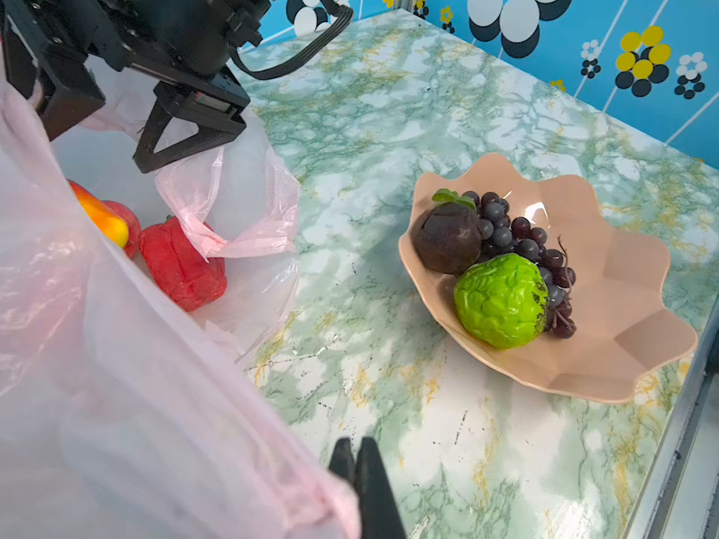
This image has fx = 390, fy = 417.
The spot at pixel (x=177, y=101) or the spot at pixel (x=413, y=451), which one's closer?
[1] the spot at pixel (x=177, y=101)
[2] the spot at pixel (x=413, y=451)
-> 1
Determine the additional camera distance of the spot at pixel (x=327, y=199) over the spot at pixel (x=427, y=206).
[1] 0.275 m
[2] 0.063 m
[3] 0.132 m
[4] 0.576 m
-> 2
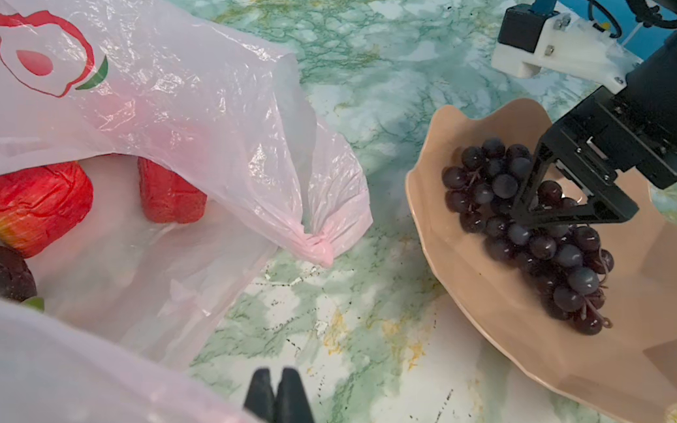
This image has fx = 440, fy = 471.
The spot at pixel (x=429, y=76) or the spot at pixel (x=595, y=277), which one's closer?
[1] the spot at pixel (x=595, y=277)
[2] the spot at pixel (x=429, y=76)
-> 1
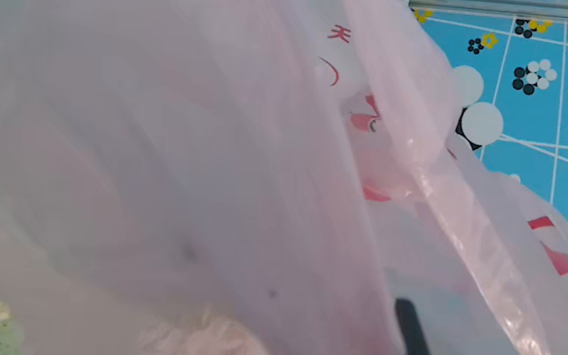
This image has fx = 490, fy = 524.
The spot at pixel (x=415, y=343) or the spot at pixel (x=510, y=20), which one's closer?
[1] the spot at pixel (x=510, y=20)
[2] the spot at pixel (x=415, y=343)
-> 2
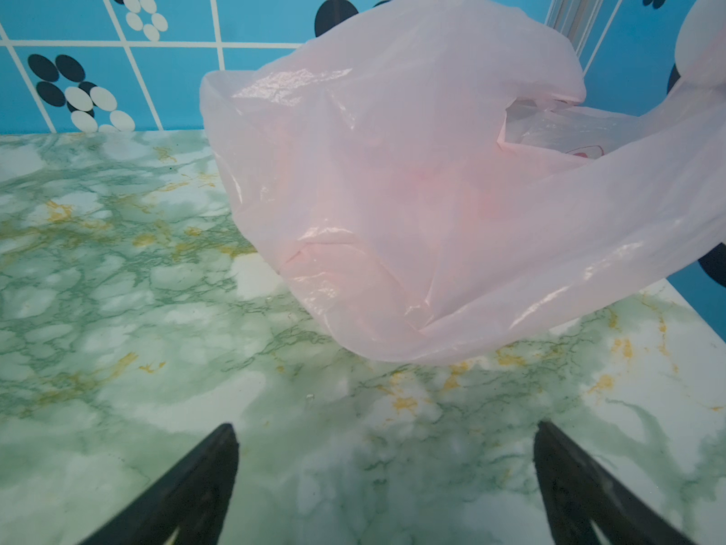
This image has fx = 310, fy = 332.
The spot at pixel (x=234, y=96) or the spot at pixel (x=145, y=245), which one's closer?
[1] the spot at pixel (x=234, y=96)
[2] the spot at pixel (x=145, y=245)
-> 1
